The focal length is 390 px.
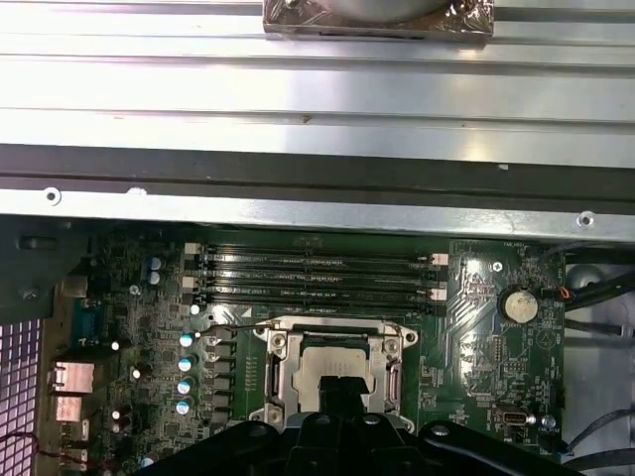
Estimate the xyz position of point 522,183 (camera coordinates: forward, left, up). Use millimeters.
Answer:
(99, -53, 15)

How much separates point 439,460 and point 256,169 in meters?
0.092

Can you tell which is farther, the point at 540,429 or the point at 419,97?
the point at 419,97

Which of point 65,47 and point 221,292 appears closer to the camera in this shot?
point 221,292

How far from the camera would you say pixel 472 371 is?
24.7cm

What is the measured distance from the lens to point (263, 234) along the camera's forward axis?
253 millimetres

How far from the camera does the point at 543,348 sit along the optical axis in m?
0.246

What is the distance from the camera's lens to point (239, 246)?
0.827 feet

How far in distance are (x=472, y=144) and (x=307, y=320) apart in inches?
6.64

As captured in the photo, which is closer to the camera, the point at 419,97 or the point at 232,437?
the point at 232,437

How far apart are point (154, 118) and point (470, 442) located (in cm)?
27.9

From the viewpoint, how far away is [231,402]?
24.9cm

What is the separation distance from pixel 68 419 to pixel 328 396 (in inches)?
6.97

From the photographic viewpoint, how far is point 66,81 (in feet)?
0.925

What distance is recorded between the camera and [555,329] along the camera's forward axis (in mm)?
246

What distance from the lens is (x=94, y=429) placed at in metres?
0.242

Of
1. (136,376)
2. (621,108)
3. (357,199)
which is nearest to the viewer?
(357,199)

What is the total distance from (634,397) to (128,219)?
0.318m

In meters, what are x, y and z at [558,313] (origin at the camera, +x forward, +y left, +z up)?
(0.247, -0.153, -0.044)

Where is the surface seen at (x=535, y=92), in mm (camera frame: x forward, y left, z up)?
(276, -155, 107)

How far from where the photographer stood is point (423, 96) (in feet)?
0.917

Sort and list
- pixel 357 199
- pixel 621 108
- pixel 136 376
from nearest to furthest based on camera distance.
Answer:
pixel 357 199 → pixel 136 376 → pixel 621 108

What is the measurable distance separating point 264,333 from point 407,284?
0.095 meters
